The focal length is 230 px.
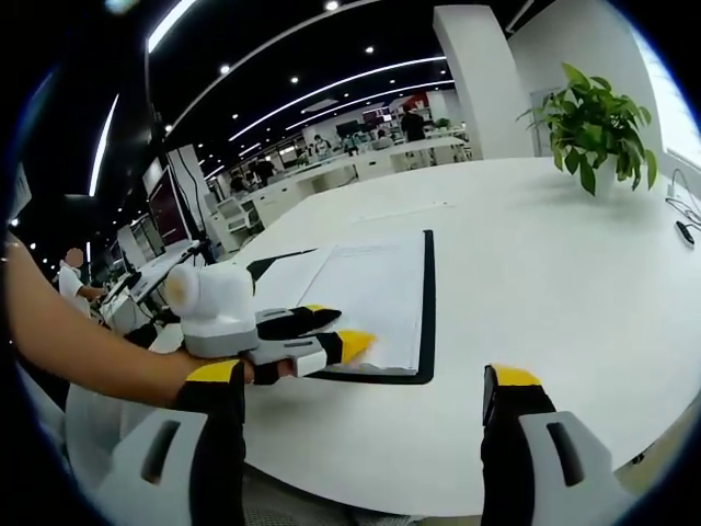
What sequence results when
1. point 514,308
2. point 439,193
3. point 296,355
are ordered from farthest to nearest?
point 439,193, point 514,308, point 296,355

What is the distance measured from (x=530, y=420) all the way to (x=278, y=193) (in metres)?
2.951

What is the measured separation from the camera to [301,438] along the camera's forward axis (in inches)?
6.75

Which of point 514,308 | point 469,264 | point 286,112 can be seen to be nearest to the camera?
point 514,308

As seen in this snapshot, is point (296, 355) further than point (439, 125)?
No

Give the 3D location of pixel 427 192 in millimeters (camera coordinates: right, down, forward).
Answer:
(212, -238, 671)

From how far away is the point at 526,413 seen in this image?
0.077 meters

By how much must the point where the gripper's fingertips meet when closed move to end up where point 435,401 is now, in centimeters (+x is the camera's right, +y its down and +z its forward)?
(6.3, 5.5, 4.7)

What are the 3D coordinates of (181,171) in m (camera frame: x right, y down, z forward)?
(-3.644, -1.998, 3.386)

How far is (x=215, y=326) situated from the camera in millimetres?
145

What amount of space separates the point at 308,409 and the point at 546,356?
9.55 inches

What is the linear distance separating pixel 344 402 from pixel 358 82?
6951 millimetres

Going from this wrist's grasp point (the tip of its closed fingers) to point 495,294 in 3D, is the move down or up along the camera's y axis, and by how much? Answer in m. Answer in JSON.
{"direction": "up", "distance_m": 0.031}

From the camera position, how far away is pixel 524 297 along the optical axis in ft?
0.748

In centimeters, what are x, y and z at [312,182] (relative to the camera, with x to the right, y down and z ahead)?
(-63.6, -118.1, 296.4)

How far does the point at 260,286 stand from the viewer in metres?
0.466

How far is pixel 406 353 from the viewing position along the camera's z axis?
0.213m

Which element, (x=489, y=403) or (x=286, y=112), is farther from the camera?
(x=286, y=112)

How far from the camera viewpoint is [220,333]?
0.146 meters

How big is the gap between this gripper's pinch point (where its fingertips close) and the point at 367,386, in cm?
9.9

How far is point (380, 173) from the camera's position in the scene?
231.2 centimetres

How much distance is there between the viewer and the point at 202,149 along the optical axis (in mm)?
4241

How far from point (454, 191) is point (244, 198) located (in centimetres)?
332.4

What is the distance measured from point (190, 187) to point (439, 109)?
6.776 metres

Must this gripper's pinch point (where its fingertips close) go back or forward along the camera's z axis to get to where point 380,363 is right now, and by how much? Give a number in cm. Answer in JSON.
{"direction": "forward", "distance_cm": 8.7}

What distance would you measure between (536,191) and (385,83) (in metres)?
6.556

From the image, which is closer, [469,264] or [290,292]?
[469,264]
